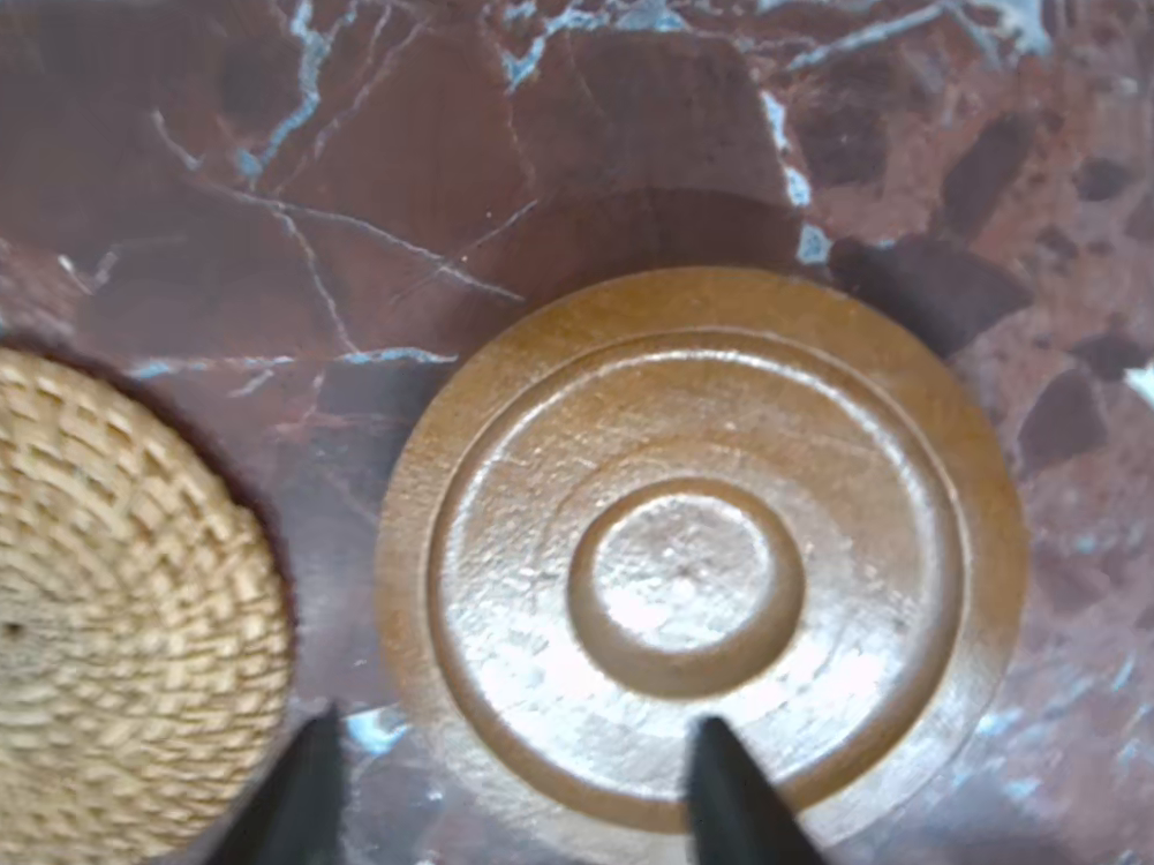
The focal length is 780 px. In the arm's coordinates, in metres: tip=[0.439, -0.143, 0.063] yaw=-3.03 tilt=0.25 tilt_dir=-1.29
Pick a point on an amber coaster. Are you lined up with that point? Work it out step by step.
Amber coaster: pixel (699, 566)
Going straight down, the gripper lands at: (518, 575)
Gap right in the image ≈ 0.031 m
Gap up in the image ≈ 0.002 m
Image right, in the arm's axes = (cos(yaw), sin(yaw)) = (cos(-3.03), sin(-3.03)) = (-0.994, -0.111)
Image up, in the arm's axes = (-sin(yaw), cos(yaw)) = (0.111, -0.994)
Move = gap right × image right + gap up × image up = 0.031 × (-0.994, -0.111) + 0.002 × (0.111, -0.994) = (-0.031, -0.005) m
Goal = tip + move = (0.439, -0.143) + (-0.031, -0.005) = (0.408, -0.148) m
Distance to move = √((-0.031)² + (-0.005)²) = 0.031 m
Lined up (within 0.02 m)? 0.031 ≥ 0.02, so no
